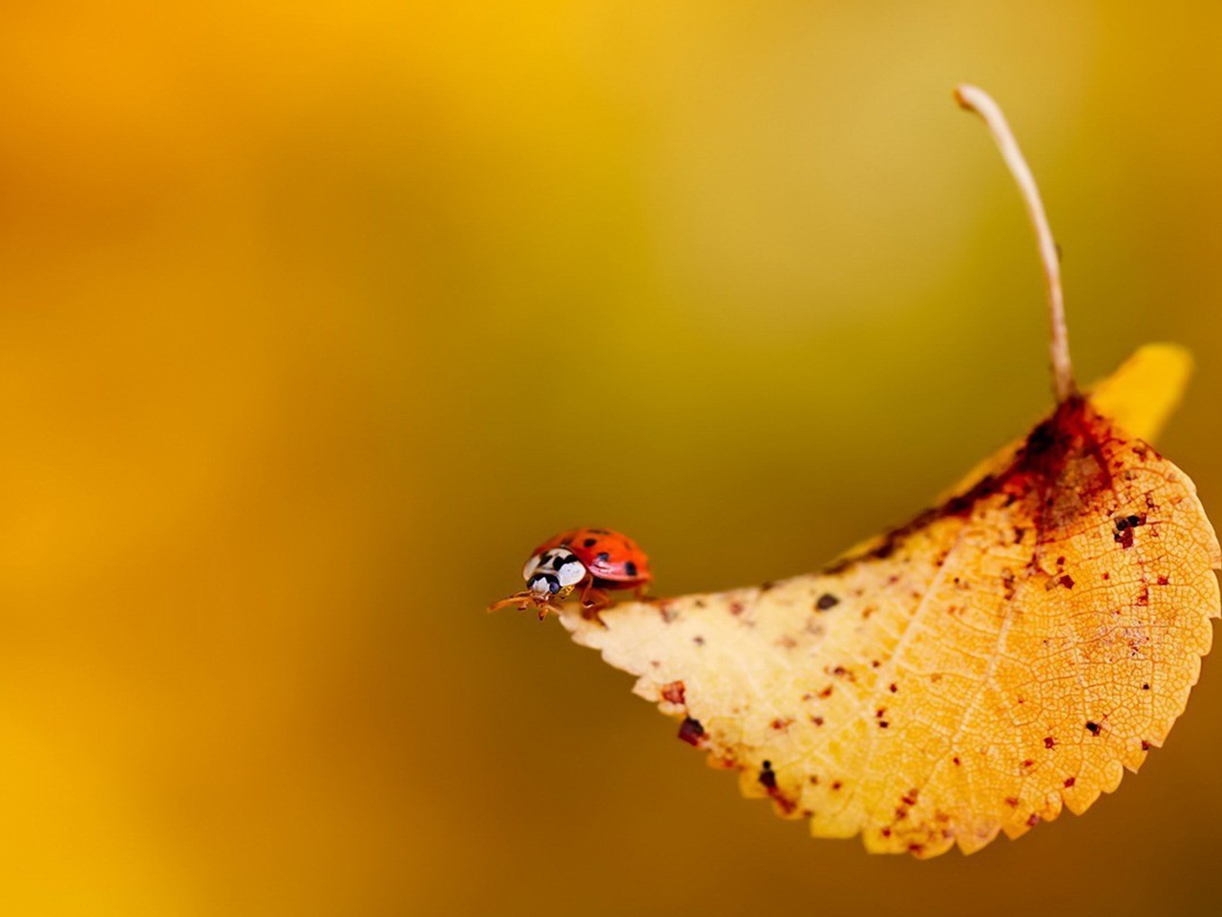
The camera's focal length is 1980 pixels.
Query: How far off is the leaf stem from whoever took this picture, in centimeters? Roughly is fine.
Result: 10 cm
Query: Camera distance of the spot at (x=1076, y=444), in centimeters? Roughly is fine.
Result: 10 cm
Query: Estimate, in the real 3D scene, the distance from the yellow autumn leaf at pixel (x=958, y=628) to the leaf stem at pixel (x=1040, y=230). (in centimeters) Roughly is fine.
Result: 2 cm
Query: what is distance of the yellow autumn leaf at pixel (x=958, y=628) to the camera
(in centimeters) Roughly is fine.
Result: 10 cm
